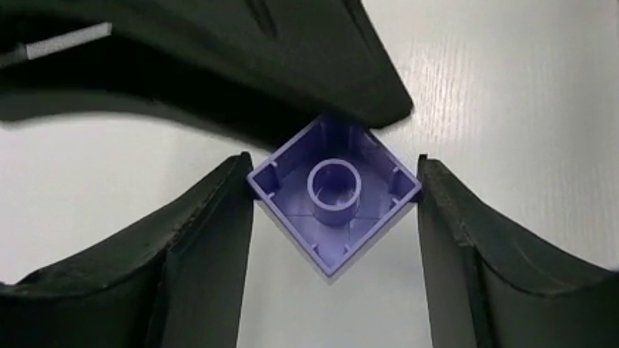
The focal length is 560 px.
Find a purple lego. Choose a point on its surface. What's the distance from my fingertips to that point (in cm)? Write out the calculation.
Where the fingertips would meet: at (335, 173), depth ≈ 14.9 cm
Purple lego: at (334, 187), depth ≈ 14.3 cm
Forward = object depth - fingertip depth = 14.3 - 14.9 = -0.6 cm
Right of the fingertips ≈ 0.0 cm
Down from the fingertips ≈ 0.3 cm
Total distance = √(forward² + right² + down²) = √((-0.6)² + 0.0² + 0.3²) = 0.7 cm
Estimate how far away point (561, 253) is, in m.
0.083
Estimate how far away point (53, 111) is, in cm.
17.4
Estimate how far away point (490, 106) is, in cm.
40.0
